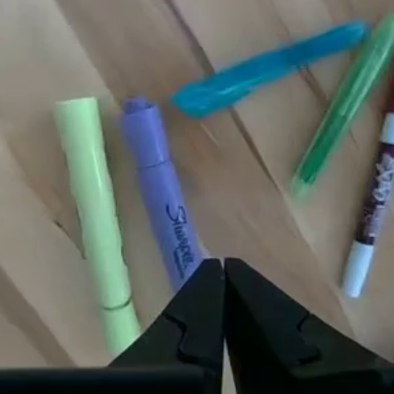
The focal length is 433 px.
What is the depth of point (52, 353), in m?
0.22
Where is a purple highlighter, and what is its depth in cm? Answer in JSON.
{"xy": [160, 208], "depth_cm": 18.9}
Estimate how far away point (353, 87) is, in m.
0.19
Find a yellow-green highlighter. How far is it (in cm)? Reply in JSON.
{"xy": [95, 221], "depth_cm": 19.2}
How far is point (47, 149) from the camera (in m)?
0.19
